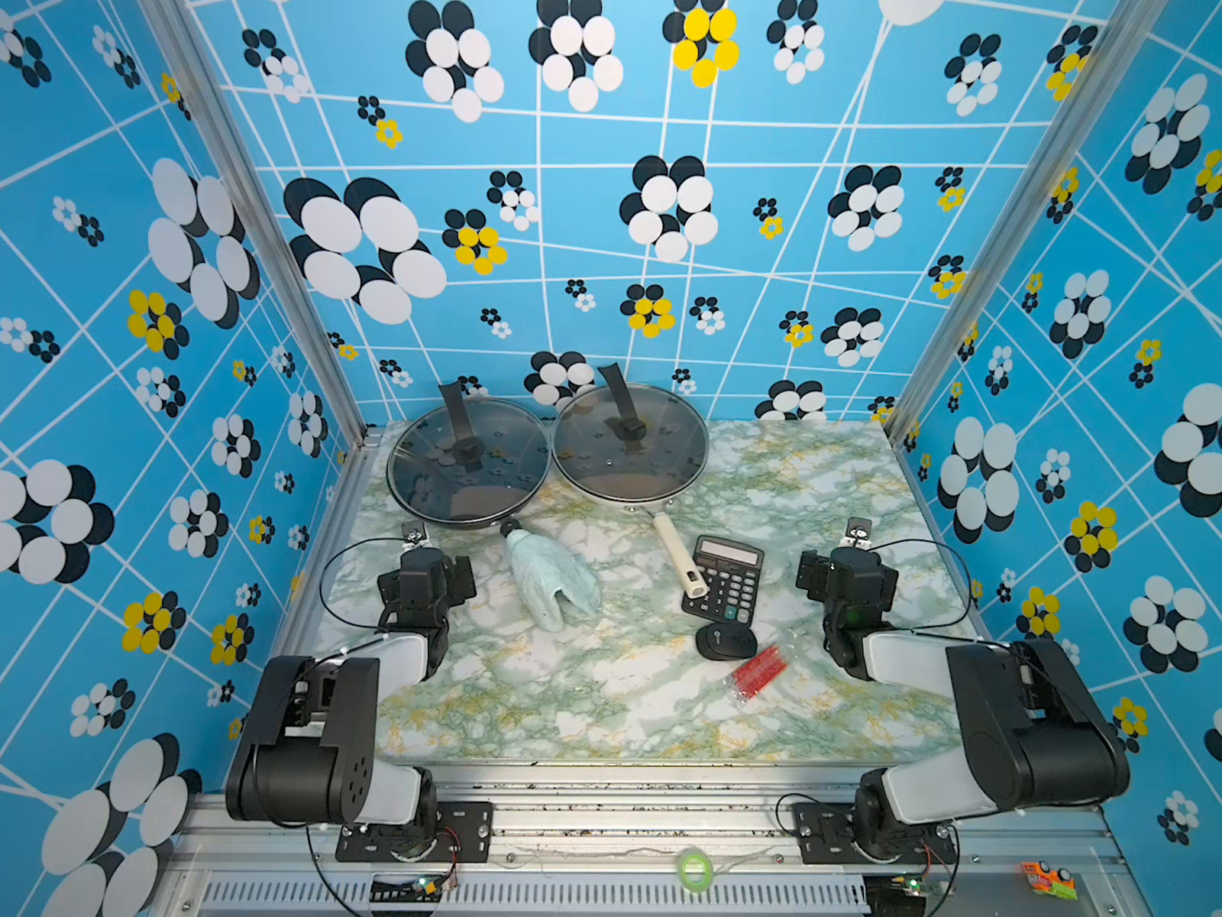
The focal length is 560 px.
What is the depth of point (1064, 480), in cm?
83.5
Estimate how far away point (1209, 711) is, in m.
0.623
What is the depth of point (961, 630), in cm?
93.7
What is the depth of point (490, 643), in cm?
92.8
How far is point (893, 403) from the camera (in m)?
1.207
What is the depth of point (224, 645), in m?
0.844
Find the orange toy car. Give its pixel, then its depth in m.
(1042, 878), 0.698 m
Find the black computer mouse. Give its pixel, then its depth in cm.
(722, 640), 89.5 cm
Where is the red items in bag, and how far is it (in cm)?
(753, 676), 87.8 cm
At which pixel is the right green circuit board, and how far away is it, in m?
(890, 892), 0.713 m
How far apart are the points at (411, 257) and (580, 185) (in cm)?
31.2
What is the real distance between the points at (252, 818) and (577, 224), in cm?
87.5
